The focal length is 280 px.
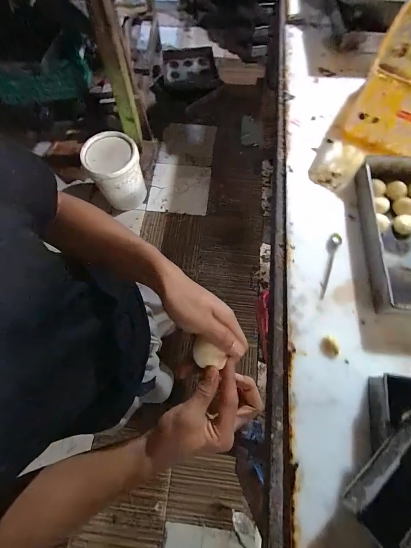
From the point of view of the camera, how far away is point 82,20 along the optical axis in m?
1.43

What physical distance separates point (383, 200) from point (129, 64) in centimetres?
162.8

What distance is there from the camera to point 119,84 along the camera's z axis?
162.6cm

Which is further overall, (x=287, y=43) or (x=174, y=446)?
(x=287, y=43)

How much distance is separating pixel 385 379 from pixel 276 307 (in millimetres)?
250

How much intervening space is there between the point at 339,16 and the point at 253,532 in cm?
205.8

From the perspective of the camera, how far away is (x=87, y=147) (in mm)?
1548

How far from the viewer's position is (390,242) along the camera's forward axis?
698 mm

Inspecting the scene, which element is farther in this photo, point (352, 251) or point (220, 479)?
point (220, 479)

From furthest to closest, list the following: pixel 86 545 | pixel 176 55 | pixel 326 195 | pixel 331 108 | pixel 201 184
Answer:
pixel 176 55
pixel 201 184
pixel 86 545
pixel 331 108
pixel 326 195

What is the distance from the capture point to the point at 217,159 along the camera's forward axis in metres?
2.00

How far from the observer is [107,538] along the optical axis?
121.7cm

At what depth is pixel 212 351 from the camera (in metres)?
0.33

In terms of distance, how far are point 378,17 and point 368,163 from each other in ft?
1.91

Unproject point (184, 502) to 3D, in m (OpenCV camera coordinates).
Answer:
(-0.098, 1.039, 1.257)

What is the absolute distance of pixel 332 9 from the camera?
999 mm

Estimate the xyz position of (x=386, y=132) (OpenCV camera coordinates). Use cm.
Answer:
(48.3, -37.6, 73.6)

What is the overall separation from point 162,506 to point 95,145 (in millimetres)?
1842

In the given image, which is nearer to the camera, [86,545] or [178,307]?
[178,307]

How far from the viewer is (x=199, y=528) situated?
1.25 metres

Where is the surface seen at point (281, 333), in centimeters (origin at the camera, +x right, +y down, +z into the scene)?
(17.5, 13.5, 63.1)

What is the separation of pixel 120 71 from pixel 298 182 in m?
1.41

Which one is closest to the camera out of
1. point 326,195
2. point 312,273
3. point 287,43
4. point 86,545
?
point 312,273
